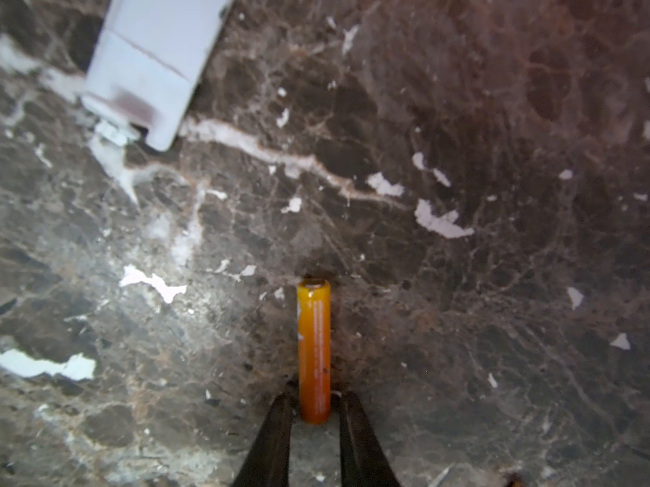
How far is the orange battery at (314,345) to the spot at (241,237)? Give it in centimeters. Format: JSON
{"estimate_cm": 4}
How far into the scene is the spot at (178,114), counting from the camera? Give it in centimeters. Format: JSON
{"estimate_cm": 7}
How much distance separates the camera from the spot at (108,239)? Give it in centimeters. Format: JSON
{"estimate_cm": 8}
